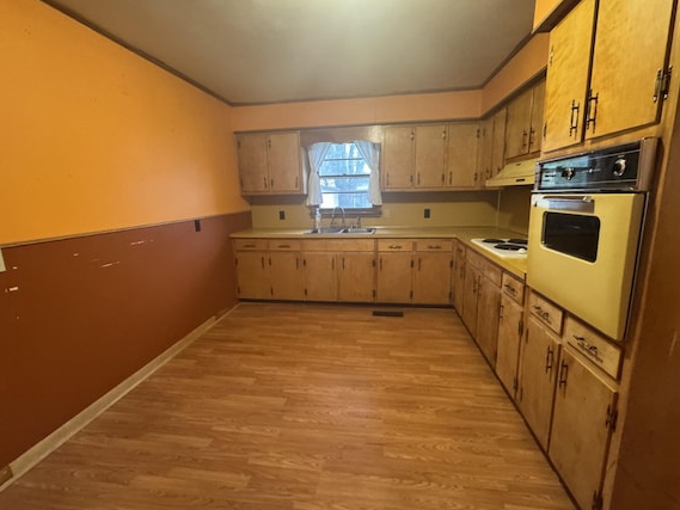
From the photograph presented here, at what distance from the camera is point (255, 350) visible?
2687 millimetres

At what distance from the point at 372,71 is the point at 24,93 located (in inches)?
96.5

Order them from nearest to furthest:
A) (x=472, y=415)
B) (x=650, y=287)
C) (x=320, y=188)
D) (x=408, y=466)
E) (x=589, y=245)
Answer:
(x=650, y=287) < (x=589, y=245) < (x=408, y=466) < (x=472, y=415) < (x=320, y=188)

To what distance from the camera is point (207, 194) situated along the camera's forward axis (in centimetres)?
315

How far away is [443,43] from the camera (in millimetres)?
2276

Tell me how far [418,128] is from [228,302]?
3071 mm

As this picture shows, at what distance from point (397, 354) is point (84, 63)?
302 centimetres

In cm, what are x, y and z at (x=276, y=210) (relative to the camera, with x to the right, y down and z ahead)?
(-89, -62, 413)

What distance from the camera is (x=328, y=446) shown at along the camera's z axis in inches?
65.0

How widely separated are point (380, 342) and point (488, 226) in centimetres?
219

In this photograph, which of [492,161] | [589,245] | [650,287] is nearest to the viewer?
[650,287]

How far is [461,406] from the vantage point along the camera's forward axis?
194cm

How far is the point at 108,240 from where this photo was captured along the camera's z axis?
1992 millimetres

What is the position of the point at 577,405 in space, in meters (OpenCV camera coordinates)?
(0.99, 0.63, 1.25)

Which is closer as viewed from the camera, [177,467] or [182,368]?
[177,467]

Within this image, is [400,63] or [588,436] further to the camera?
[400,63]

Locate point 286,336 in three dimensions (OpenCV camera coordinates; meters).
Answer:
(-0.54, 0.80, 2.95)

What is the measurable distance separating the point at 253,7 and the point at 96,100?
1.18 meters

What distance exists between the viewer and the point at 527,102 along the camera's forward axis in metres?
2.38

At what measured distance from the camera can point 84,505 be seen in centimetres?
135

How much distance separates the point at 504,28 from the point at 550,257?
5.72 ft

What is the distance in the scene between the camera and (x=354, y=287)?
359 centimetres

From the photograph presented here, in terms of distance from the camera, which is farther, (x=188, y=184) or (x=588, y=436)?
(x=188, y=184)
